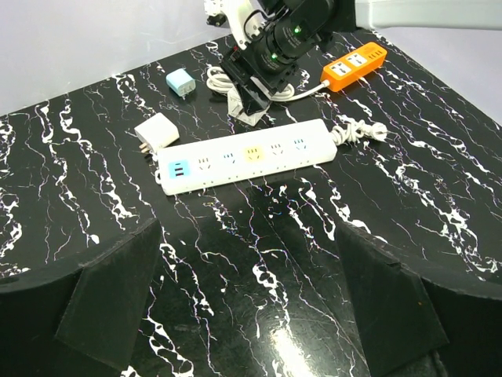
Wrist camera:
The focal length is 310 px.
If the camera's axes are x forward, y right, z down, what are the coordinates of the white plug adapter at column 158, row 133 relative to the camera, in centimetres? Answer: (53.1, -16.4, -10.1)
